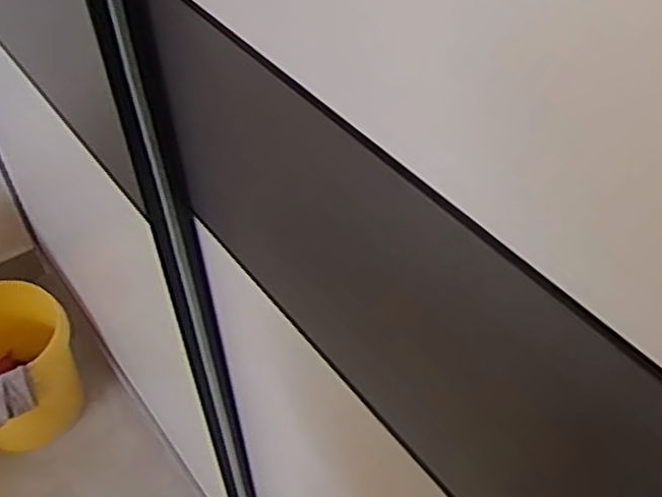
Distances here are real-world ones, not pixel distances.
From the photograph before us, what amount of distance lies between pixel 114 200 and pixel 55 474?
0.531 m

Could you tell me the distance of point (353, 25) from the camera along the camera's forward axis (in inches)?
29.78

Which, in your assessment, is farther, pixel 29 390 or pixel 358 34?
pixel 29 390

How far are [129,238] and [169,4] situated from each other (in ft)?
2.769

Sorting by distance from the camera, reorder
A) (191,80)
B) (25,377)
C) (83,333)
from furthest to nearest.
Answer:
1. (83,333)
2. (25,377)
3. (191,80)

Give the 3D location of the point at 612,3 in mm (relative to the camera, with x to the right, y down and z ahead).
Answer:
(312, -271, 847)

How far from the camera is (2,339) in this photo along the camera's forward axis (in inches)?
53.56

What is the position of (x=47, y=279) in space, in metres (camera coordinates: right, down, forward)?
(-0.607, 0.066, 1.637)

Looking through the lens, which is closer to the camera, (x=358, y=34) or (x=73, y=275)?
(x=358, y=34)

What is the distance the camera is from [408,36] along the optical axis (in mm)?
794

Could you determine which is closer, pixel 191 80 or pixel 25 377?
pixel 191 80

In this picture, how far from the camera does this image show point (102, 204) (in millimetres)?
1325

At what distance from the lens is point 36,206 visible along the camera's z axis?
4.344ft

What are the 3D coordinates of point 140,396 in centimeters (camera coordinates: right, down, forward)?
(-37.3, 29.0, 150.2)

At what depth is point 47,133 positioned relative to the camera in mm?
1145

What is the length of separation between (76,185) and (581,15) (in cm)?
83.2

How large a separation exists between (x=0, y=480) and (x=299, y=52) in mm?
1068

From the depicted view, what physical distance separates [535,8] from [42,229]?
94.8 centimetres

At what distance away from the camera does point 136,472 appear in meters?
1.456

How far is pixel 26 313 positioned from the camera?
1364 millimetres

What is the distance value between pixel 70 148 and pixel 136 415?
1.864 feet

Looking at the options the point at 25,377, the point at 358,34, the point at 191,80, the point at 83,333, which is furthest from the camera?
the point at 83,333

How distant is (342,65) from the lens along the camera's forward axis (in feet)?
2.586
